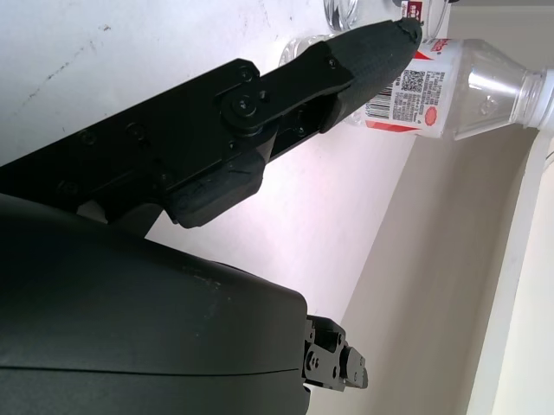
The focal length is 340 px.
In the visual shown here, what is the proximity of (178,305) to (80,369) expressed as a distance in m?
0.018

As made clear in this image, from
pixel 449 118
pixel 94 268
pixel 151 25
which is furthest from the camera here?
pixel 449 118

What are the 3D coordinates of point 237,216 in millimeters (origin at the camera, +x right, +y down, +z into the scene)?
(-33, 6, 244)

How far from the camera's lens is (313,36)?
10.09 inches

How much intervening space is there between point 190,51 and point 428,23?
0.178m

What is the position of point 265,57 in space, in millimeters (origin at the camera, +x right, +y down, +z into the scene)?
(-12, -95, 214)

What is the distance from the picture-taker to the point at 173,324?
0.063m

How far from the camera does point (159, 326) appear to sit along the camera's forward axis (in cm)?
6.1

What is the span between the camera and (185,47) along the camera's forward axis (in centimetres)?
15.9

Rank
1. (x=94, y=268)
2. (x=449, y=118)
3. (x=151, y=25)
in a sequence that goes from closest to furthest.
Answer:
(x=94, y=268), (x=151, y=25), (x=449, y=118)

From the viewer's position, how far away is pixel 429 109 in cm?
19.4

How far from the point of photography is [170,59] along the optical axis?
0.501 ft

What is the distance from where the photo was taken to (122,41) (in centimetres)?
13.2

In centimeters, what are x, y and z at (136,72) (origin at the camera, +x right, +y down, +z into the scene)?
(-6.1, -5.7, 14.0)

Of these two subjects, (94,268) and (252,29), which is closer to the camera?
(94,268)

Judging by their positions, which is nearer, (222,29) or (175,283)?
(175,283)

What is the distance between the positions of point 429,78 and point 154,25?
0.142 meters

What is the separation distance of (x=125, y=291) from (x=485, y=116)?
205mm

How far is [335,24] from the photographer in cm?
27.9

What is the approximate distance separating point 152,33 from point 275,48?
0.323 feet

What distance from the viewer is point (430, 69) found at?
18.6 centimetres

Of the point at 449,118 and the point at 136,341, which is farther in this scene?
the point at 449,118
